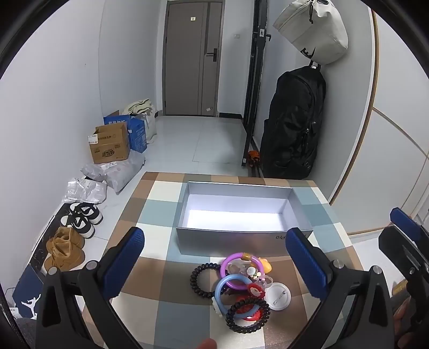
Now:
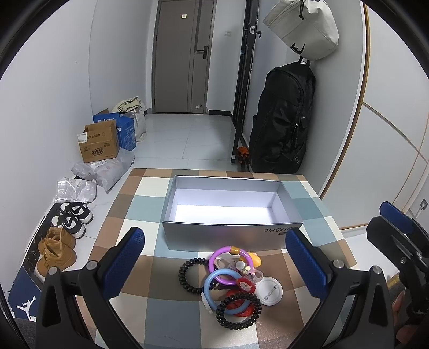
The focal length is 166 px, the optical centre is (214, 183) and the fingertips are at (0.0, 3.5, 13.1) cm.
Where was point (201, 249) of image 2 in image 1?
[213, 254]
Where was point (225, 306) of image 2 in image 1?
[235, 310]
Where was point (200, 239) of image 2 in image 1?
[212, 244]
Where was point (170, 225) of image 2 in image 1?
[183, 230]
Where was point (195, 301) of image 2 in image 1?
[205, 305]
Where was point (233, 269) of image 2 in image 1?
[243, 275]
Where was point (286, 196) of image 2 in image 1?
[297, 203]
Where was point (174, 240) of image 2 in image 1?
[186, 245]
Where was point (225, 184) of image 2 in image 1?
[237, 190]
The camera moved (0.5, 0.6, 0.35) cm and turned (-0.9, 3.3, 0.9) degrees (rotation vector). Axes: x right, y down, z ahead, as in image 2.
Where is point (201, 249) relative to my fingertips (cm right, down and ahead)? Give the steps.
Match in image 1: (213, 254)
Lens distortion: small
Corrected for the turn = (213, 254) rotated by (0.9, -3.3, -0.9) degrees = (205, 251)
Parallax in x = 205 - 201 = 4 px, too small to triangulate
Estimated depth ~ 21.7 cm
Right of the camera ~ -1.8 cm
Down from the camera ~ 9.2 cm
Offset = (right, down, depth) - fingertips = (-1.8, 9.2, 21.7) - (0.0, 3.5, 13.1) = (-1.8, 5.7, 8.6) cm
Would the fingertips close on that exact spot? no
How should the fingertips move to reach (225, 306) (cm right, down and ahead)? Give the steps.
Match in image 1: (235, 310)
Lens distortion: too large to triangulate
Estimated depth ~ 14.2 cm
Right of the camera ~ 1.2 cm
Down from the camera ~ 13.3 cm
Offset = (right, down, depth) - fingertips = (1.2, 13.3, 14.2) - (0.0, 3.5, 13.1) = (1.2, 9.8, 1.1) cm
Would the fingertips close on that exact spot? no
